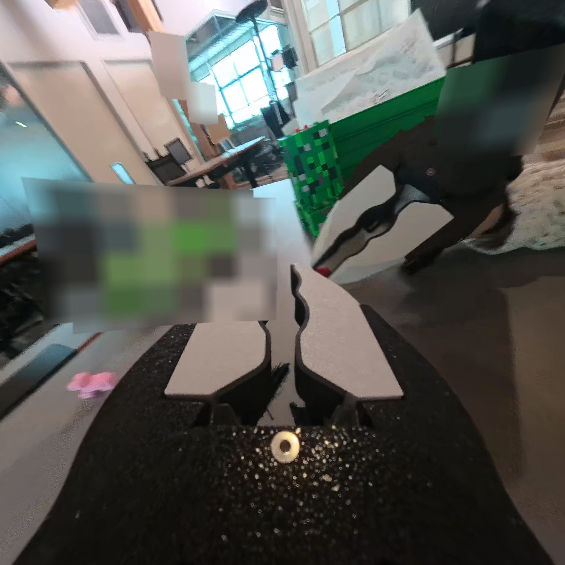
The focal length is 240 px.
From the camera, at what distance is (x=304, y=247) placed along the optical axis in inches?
14.62

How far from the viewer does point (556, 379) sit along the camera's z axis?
13.5cm

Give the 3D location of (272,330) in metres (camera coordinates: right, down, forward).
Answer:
(-0.010, 0.051, 0.248)

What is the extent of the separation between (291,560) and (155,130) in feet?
17.565

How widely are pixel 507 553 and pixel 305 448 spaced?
0.034 metres

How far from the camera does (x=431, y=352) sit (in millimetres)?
172

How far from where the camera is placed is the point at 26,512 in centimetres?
18.4

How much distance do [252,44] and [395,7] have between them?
278.7 centimetres

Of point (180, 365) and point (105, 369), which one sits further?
point (105, 369)

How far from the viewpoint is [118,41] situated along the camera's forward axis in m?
3.594

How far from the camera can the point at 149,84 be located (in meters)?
4.040

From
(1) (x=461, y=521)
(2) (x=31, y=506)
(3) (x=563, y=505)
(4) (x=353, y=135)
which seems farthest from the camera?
(4) (x=353, y=135)

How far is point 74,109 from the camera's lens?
10.461ft

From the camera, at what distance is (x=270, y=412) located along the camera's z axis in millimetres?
179

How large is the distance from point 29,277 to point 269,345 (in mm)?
1724

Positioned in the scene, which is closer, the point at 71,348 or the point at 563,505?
the point at 563,505

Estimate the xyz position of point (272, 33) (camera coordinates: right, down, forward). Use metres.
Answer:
(-0.207, -5.214, 4.967)

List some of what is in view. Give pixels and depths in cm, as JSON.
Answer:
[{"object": "green pixel-pattern box", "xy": [312, 171], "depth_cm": 32.9}]
